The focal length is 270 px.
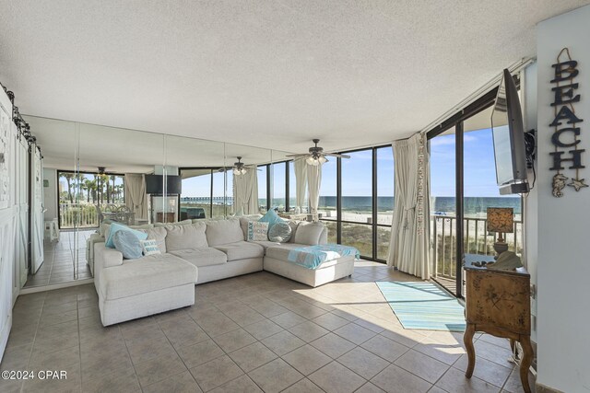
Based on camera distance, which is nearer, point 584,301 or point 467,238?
point 584,301

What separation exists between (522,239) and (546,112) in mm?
1017

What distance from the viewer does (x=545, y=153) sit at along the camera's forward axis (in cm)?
181

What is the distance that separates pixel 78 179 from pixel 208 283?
2.65 m

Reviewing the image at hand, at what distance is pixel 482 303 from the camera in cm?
201

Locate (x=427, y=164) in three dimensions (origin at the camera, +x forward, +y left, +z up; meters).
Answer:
(4.46, -2.16, 0.53)

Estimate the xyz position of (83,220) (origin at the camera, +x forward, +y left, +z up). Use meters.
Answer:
(4.34, 3.36, -0.38)

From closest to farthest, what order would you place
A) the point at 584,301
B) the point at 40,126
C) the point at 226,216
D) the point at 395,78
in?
the point at 584,301 → the point at 395,78 → the point at 40,126 → the point at 226,216

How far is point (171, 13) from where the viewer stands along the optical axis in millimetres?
1676

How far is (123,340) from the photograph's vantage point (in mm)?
2525

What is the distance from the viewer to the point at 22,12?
5.45 feet

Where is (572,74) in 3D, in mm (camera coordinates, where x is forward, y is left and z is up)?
(1704, -1732, 766)

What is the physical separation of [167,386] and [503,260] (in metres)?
2.66

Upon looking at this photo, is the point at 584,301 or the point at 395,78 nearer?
the point at 584,301

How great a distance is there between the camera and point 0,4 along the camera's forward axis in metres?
1.59

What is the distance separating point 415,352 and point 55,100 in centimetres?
459

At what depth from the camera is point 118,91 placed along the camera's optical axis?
9.43 feet

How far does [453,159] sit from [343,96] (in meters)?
2.09

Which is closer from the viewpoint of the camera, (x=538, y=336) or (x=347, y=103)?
(x=538, y=336)

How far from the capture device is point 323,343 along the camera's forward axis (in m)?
2.48

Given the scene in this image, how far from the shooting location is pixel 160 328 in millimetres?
2773

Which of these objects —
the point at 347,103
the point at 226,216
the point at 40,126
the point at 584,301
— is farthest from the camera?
the point at 226,216

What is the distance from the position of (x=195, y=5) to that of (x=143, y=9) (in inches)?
13.0
